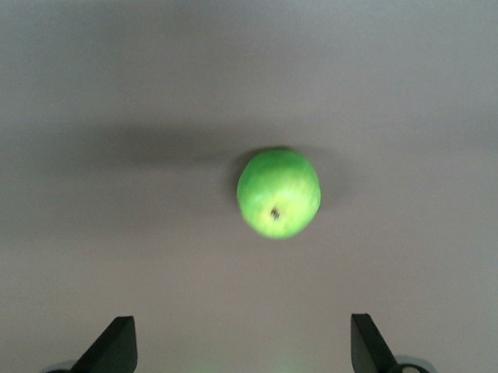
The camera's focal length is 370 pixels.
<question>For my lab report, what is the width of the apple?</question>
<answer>8.2 centimeters</answer>
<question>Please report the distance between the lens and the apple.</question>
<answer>32.1 centimeters</answer>
